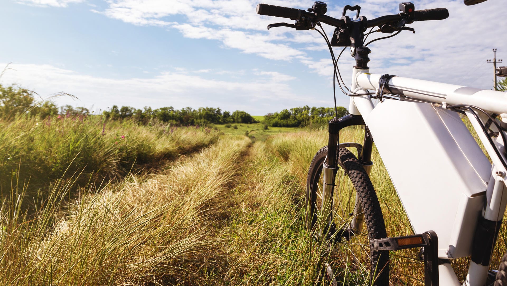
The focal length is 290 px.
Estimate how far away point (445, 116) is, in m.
0.684
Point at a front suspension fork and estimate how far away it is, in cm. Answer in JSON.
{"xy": [334, 168], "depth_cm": 103.3}
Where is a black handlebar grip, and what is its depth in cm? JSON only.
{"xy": [280, 12], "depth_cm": 88.2}
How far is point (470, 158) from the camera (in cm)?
62.5
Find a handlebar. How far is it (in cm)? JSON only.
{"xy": [341, 22], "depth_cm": 94.0}
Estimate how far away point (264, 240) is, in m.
1.184
